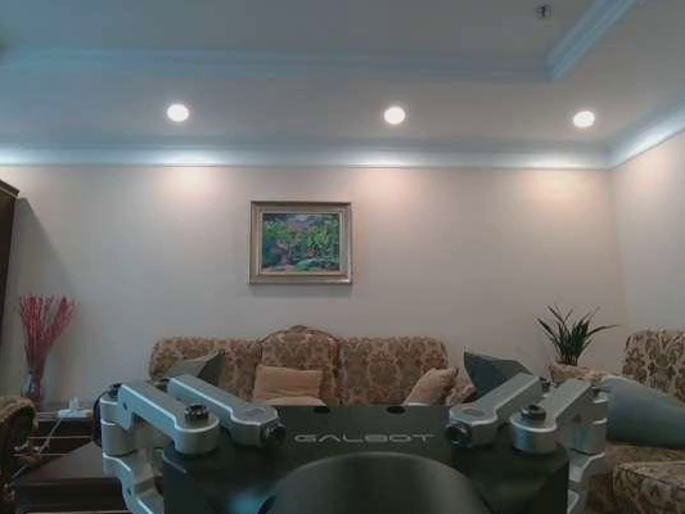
farther target (pixel [480, 127], pixel [675, 350])	pixel [480, 127]
depth reading for pixel [630, 12]	8.5 feet
depth to pixel [661, 68]	10.4 feet
camera-to-pixel [329, 100] distance	11.4 feet
pixel [514, 54] observed depth	10.4 feet
pixel [530, 58] z-depth	10.5 feet
